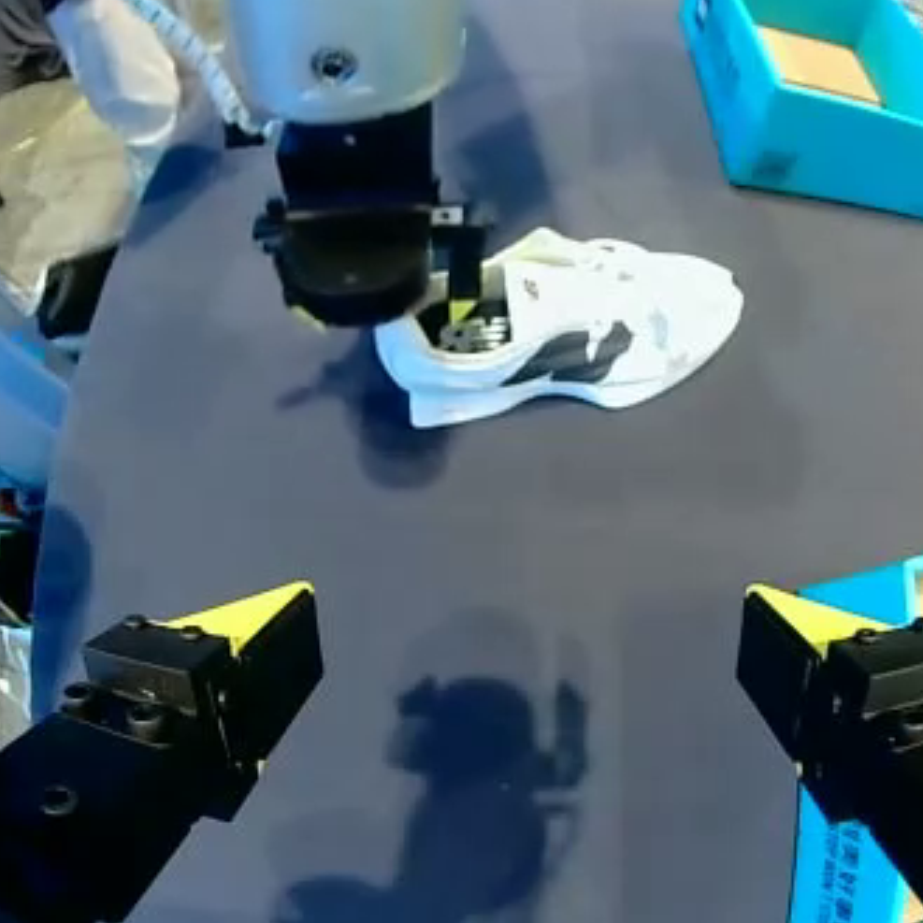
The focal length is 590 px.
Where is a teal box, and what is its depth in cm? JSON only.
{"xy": [915, 152], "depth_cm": 49.5}
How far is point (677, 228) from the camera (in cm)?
54.7
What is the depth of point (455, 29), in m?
0.194
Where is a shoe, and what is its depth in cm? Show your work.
Pixel: (601, 321)
Opposite edges: (549, 232), (566, 394)
Apparent size = √((566 − 549)² + (394 − 232)²) = 163 px
Real size ≈ 12.0 cm
Depth = focal length × real size / apparent size = 590 × 12.0 / 163 = 43.4 cm
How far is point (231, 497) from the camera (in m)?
0.413
